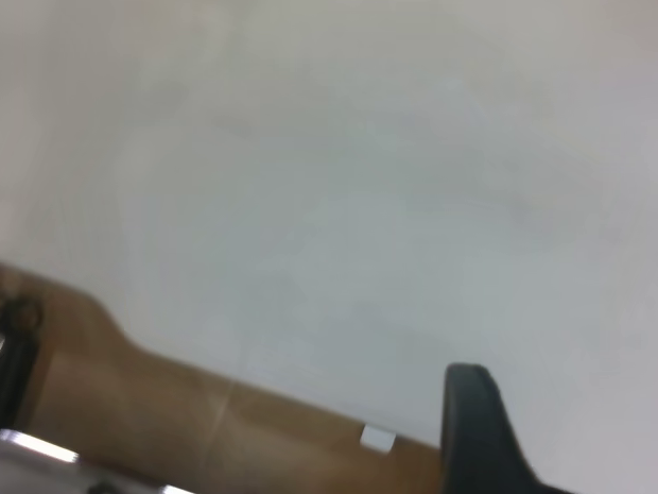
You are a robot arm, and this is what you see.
At what distance from the camera does point (203, 117) appear? Give it in cm.
Answer: 49.6 centimeters
Compute the depth of point (314, 391) in camera coordinates. Give it in cm.
Answer: 44.9 centimeters
Depth estimate for point (613, 414), please. Give it in cm.
Answer: 45.2 centimeters
Which one's further back, point (655, 132) or point (98, 365)?
Answer: Point (98, 365)
How far would I have to move to get from point (314, 391) to point (655, 132) in a straight line? Give it in cm.
Answer: 32.9 centimeters
Less than 25 centimeters from the camera: is that where point (374, 23) is? (Y/N)
Answer: N
